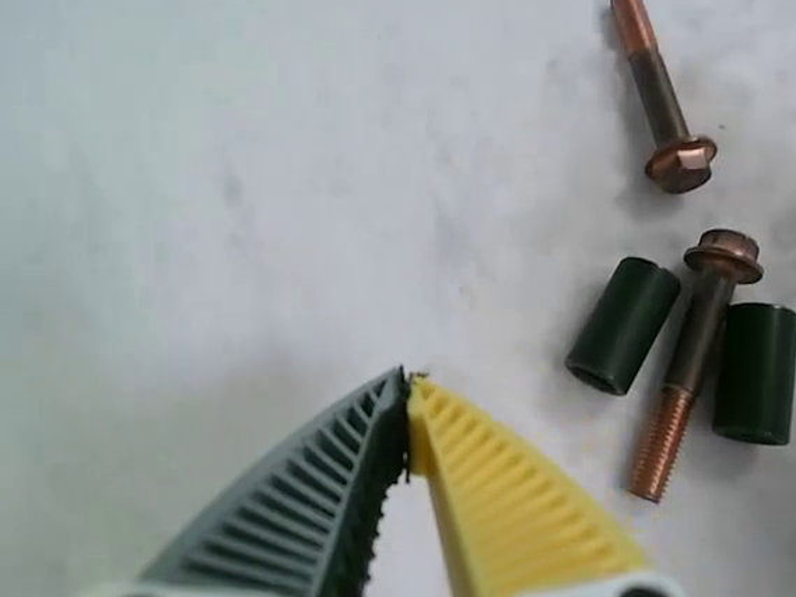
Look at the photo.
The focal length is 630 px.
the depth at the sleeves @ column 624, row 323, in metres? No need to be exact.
0.16
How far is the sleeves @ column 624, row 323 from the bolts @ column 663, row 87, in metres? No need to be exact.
0.08
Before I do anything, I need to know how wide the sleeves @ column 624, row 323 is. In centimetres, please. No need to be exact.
2
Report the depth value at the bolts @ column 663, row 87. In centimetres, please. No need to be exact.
19
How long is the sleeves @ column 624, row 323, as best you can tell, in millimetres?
37
